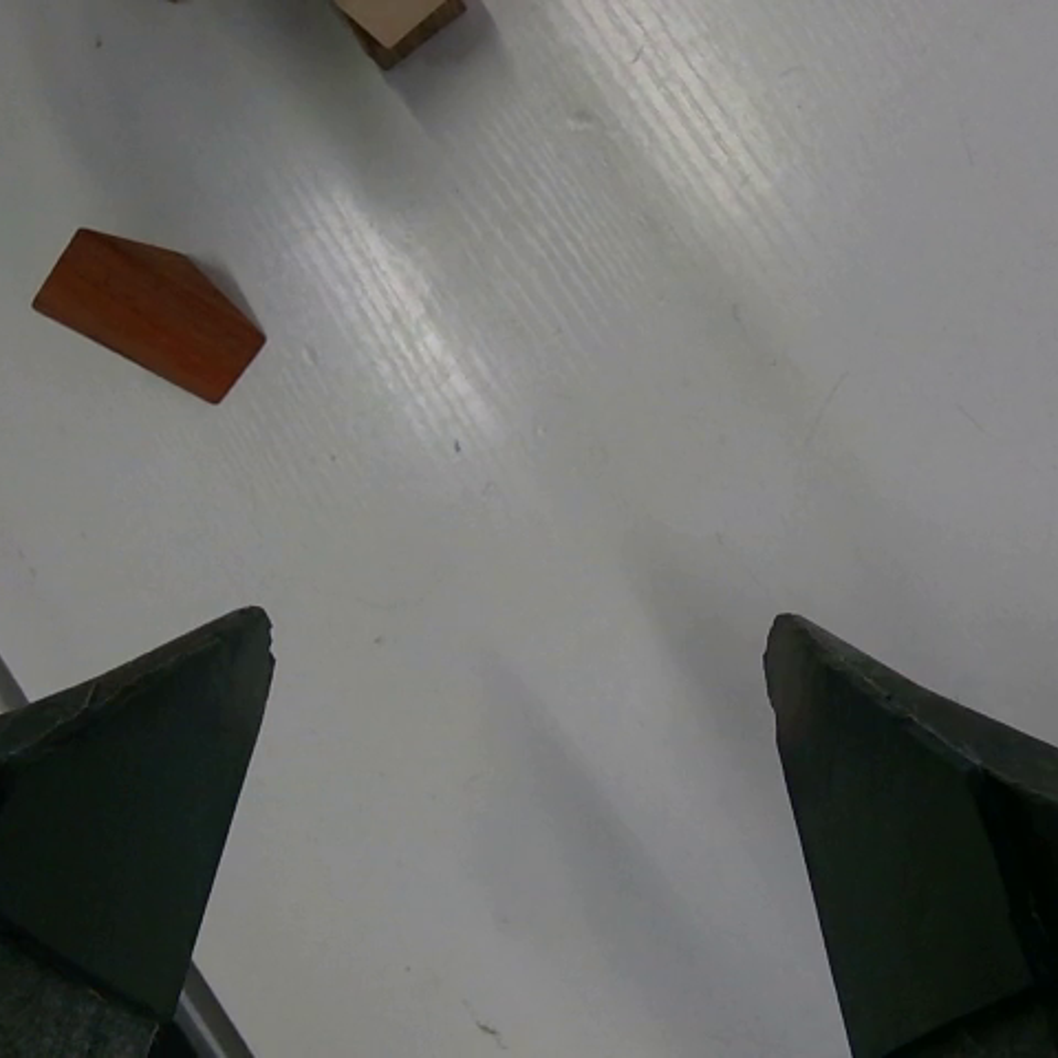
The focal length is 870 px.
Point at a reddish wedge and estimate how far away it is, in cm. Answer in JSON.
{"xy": [148, 311], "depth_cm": 25.5}
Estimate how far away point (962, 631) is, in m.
0.23
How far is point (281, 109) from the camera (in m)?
0.26
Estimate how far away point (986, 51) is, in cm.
21.3
